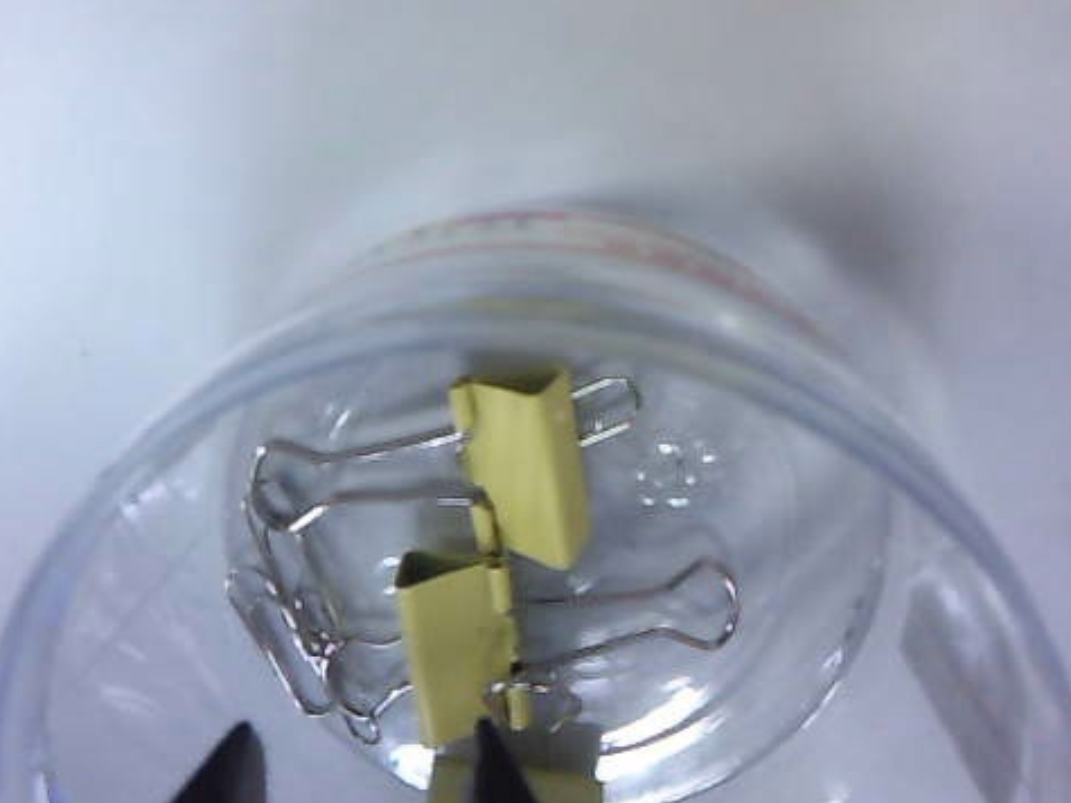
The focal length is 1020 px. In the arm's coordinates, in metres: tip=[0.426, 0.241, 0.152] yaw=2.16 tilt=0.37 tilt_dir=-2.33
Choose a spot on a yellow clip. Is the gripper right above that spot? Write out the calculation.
Yellow clip: at (517, 422)
Spot straight below the gripper: (451, 507)
Gap right in the picture ≈ 0.010 m
Gap up in the picture ≈ 0.016 m
Picture right, in the arm's axes = (cos(yaw), sin(yaw)) = (cos(2.16), sin(2.16)) = (-0.556, 0.831)
Picture up, in the arm's axes = (-sin(yaw), cos(yaw)) = (-0.831, -0.556)
Move = gap right × picture right + gap up × picture up = 0.010 × (-0.556, 0.831) + 0.016 × (-0.831, -0.556) = (-0.019, -0.001) m
Target = tip + move = (0.426, 0.241) + (-0.019, -0.001) = (0.407, 0.240) m
Distance to move = √((-0.019)² + (-0.001)²) = 0.019 m
Lined up (within 0.02 m)? 0.019 < 0.02, so yes
